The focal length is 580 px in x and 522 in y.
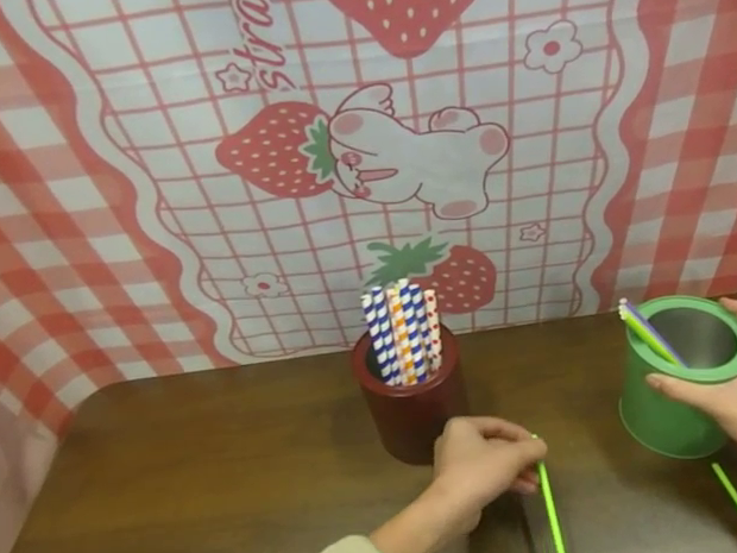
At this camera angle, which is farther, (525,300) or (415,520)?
(525,300)

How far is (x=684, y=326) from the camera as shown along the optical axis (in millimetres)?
519

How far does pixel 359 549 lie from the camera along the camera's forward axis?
1.345ft

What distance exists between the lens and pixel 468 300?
2.204 feet

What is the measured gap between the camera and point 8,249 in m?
0.588

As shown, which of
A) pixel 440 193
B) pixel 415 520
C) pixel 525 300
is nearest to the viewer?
pixel 415 520

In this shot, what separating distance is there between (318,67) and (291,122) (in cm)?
6.5

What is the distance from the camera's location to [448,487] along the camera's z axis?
0.445 m

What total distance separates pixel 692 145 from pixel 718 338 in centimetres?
19.6

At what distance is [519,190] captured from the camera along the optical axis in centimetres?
53.6

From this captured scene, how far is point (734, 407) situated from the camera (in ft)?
1.479

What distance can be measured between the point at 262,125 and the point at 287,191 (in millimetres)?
77

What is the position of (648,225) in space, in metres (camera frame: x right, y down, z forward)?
(0.297, -0.059, 0.594)

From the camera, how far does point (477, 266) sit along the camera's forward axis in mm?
626

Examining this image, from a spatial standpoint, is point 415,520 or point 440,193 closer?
point 415,520

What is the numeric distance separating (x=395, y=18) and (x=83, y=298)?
18.68 inches

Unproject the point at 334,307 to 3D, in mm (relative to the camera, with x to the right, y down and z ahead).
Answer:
(-38, 38, 672)

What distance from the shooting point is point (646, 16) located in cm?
40.9

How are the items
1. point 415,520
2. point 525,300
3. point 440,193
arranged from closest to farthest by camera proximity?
point 415,520
point 440,193
point 525,300

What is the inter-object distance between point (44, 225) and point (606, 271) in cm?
58.8

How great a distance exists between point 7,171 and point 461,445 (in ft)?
1.526

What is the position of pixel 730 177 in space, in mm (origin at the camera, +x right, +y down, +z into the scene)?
(361, -109, 550)
